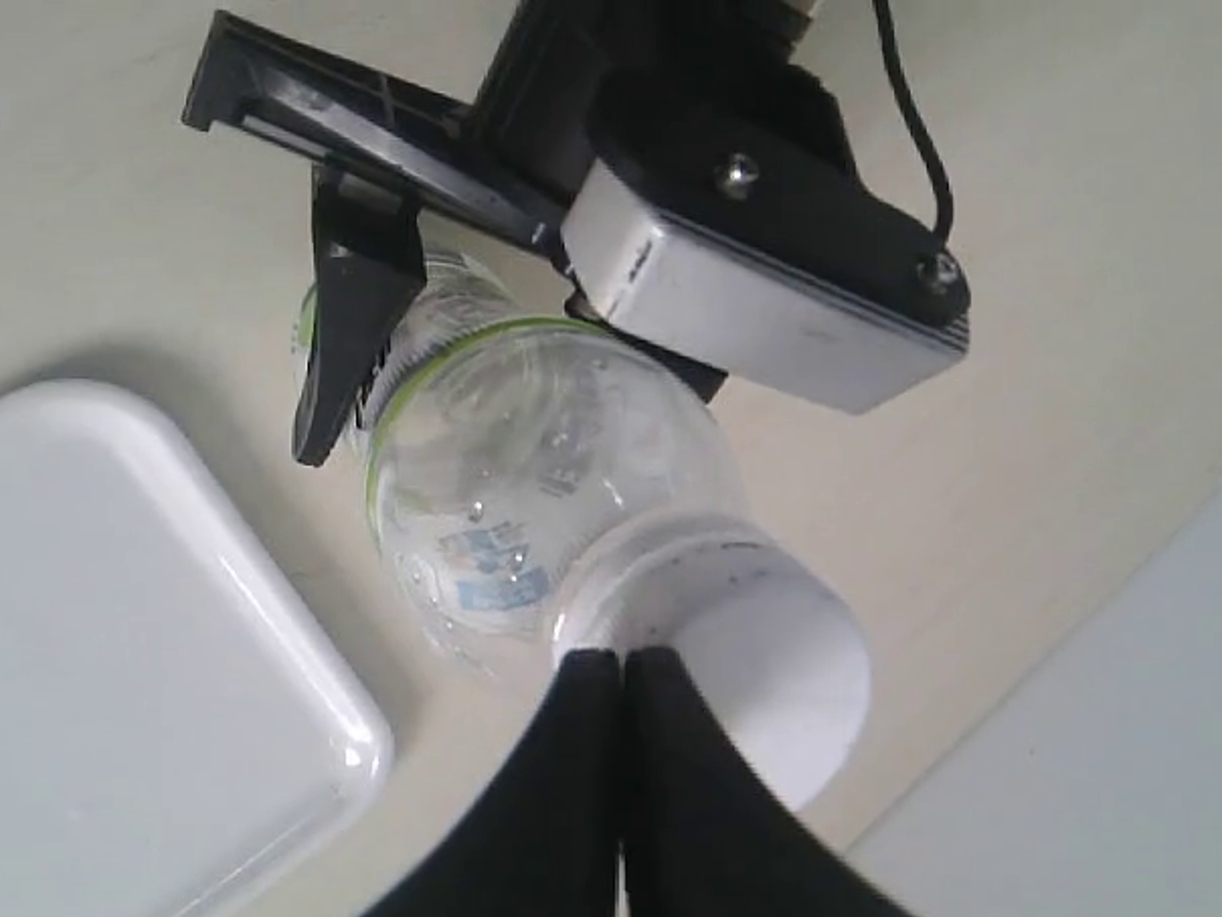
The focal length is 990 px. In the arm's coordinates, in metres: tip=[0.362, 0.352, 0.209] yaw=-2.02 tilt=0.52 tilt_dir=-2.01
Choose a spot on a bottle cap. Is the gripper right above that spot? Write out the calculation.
Bottle cap: at (747, 648)
Where the gripper would land: (507, 600)
Offset right in the image ≈ 0.012 m
Offset up in the image ≈ 0.011 m (as if seen from straight overhead; perspective puts the point's pixel below the landing spot)
Image right, in the arm's axes = (cos(yaw), sin(yaw)) = (cos(-2.02), sin(-2.02)) = (-0.434, -0.901)
Image up, in the arm's axes = (-sin(yaw), cos(yaw)) = (0.901, -0.434)
Move = offset right × image right + offset up × image up = 0.012 × (-0.434, -0.901) + 0.011 × (0.901, -0.434) = (0.005, -0.016) m
New position = tip + move = (0.362, 0.352) + (0.005, -0.016) = (0.367, 0.336) m
Distance to move = √(0.005² + (-0.016)²) = 0.017 m
Lined up (within 0.02 m)? 0.017 < 0.02, so yes
